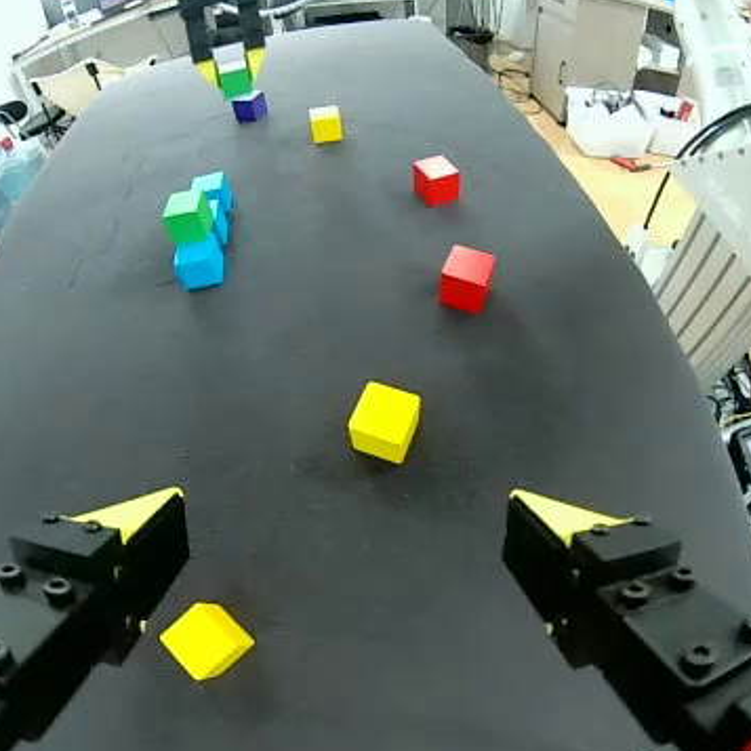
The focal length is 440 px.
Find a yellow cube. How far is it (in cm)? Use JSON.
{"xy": [381, 425], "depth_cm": 22.7}
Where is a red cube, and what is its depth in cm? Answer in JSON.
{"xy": [465, 274], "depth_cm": 28.0}
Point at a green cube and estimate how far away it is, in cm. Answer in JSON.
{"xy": [186, 215], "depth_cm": 30.5}
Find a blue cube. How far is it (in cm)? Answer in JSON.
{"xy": [200, 261], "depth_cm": 31.8}
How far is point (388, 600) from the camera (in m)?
0.20
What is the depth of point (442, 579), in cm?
20.3
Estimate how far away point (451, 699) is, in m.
0.16
